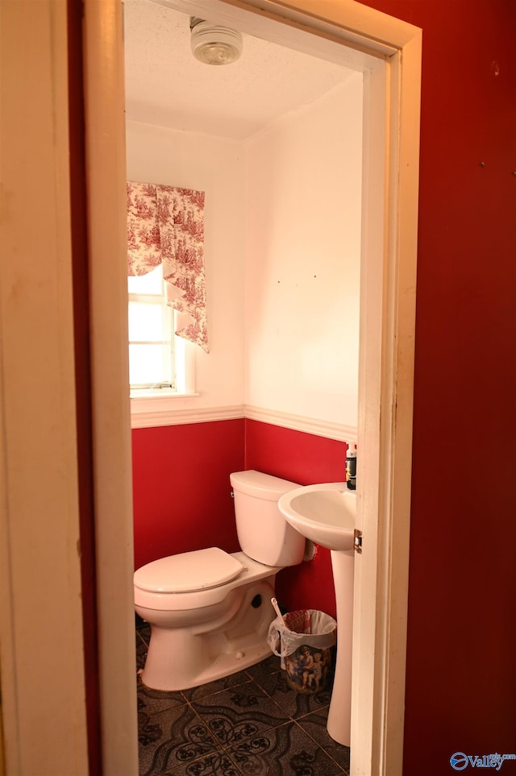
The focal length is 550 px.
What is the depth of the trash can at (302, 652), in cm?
223.0
